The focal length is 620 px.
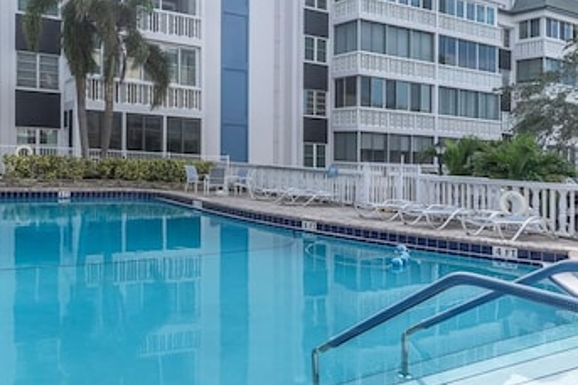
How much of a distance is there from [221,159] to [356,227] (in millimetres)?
11726

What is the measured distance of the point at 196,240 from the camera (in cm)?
1122

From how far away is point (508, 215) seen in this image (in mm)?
10605

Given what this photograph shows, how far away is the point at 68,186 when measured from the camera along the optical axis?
17633 mm

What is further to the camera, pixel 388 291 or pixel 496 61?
pixel 496 61

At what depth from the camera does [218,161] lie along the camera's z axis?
867 inches

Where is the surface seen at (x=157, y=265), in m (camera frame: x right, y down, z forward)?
(-1.89, 1.04, 8.76)

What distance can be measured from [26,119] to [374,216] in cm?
1239

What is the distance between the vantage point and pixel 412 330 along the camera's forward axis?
4651 millimetres

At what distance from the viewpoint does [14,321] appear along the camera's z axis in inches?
231

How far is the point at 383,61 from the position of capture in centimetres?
2735

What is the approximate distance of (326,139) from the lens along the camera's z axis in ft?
89.9

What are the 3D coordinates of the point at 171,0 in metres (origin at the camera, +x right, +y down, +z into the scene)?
(-4.43, -7.21, 22.42)

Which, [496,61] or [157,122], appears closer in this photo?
[157,122]

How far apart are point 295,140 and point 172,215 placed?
474 inches

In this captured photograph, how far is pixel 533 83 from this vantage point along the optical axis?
70.4 feet

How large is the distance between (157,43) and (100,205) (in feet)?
23.7

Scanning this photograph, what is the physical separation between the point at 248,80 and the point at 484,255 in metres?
16.5

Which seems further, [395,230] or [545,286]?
[395,230]

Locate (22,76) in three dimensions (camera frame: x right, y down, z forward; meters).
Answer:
(-8.79, -3.80, 19.23)

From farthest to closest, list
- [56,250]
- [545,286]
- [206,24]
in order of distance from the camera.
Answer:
[206,24]
[56,250]
[545,286]

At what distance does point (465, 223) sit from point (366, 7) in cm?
1725

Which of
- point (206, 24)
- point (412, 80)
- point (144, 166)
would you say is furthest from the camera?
point (412, 80)
